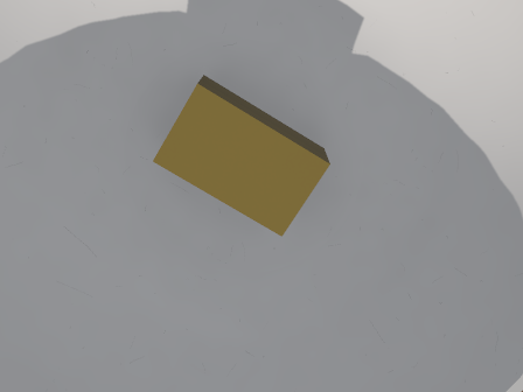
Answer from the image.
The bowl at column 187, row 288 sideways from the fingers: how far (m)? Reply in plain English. I need to move sideways to line up with the bowl at column 187, row 288, and the move is 0.023 metres to the left.
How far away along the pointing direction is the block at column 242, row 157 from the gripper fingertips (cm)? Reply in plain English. To be level with the block at column 242, row 157, the gripper must still advance 7.7 centimetres.
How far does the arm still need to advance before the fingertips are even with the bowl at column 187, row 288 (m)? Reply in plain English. Measured along the approach axis, the fingertips are short of the bowl at column 187, row 288 by 0.094 metres.
